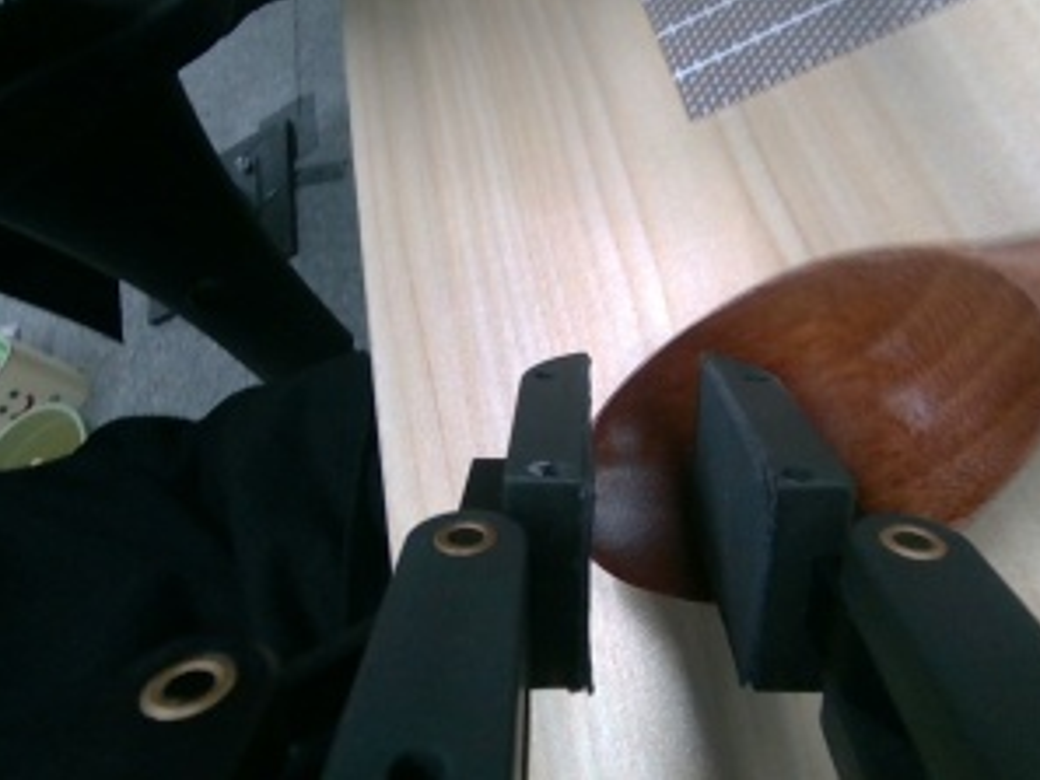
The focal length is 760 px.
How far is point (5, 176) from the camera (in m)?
0.287
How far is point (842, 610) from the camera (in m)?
0.066
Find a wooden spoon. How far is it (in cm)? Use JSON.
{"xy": [929, 344], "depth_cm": 8.5}
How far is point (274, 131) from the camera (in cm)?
131.7
